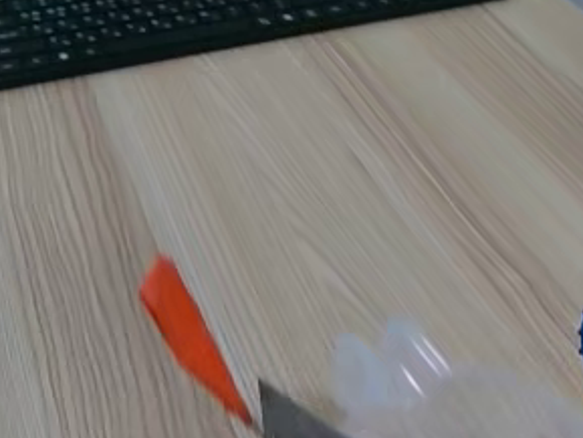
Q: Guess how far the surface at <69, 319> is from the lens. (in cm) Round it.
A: 43 centimeters
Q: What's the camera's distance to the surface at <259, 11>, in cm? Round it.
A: 64 centimeters
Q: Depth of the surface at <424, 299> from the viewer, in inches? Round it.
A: 17 inches
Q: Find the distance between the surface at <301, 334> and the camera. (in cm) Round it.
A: 41 centimeters
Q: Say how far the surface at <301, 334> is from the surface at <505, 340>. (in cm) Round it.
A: 11 centimeters
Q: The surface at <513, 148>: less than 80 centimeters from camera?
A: Yes
